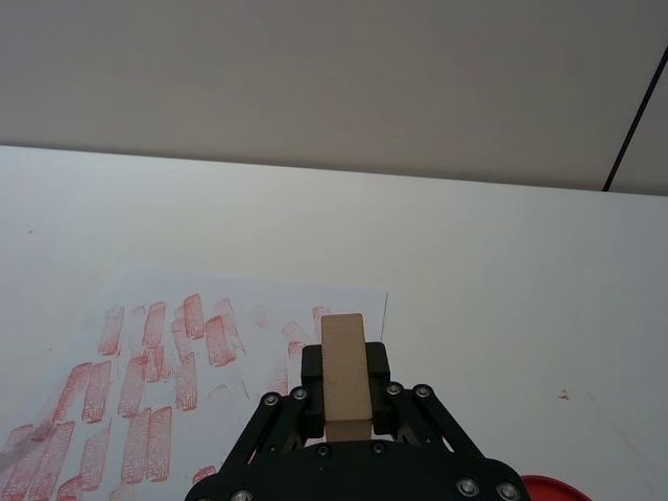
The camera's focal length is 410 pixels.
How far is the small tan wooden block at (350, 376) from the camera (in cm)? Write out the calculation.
Physical span ~ 1.8 cm
Endpoints: (321, 378), (369, 376)
Span in the image = sqrt((369 - 321)**2 + (378 - 376)**2) = 48 px
Depth = focal length * physical span / span in the image = 410 * 1.8 / 48 = 15.4 cm
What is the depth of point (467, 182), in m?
0.359
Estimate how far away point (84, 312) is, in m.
0.293
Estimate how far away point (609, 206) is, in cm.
32.5
